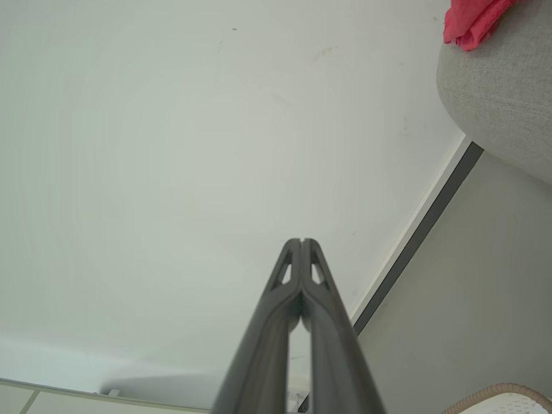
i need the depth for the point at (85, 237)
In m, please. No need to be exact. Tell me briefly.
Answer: Close to 0.73 metres.
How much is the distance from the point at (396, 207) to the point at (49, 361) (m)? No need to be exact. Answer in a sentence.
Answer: My estimate is 1.22 metres.
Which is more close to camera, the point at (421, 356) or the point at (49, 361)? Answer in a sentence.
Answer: The point at (421, 356) is nearer.
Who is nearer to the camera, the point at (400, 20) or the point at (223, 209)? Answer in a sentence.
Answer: It looks like the point at (400, 20) is nearer.
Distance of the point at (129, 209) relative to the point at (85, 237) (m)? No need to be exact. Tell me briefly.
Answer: Around 0.15 metres, point to point.
